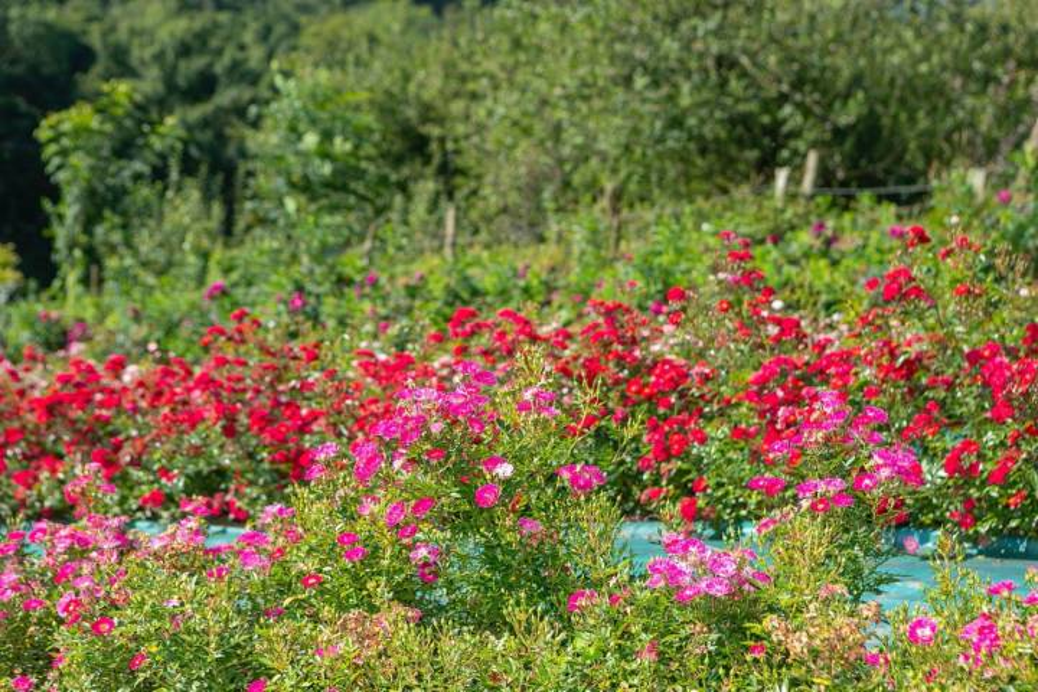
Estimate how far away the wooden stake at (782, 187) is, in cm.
939.1
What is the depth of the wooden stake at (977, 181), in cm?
810.5
